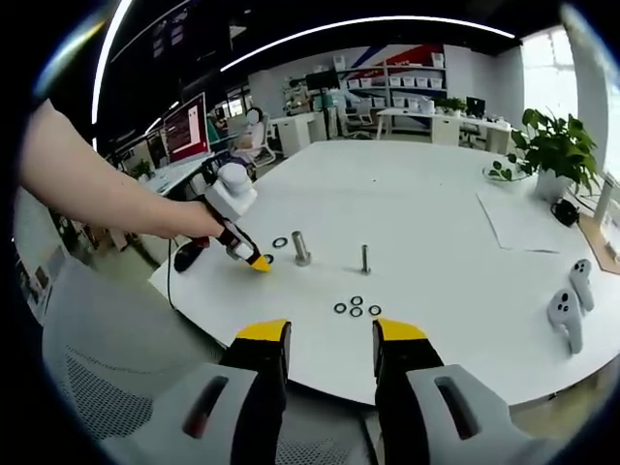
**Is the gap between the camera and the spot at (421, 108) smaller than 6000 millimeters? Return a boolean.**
true

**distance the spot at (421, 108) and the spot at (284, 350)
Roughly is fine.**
approximately 3545 millimeters

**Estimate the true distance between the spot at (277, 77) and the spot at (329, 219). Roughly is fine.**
approximately 6566 millimeters

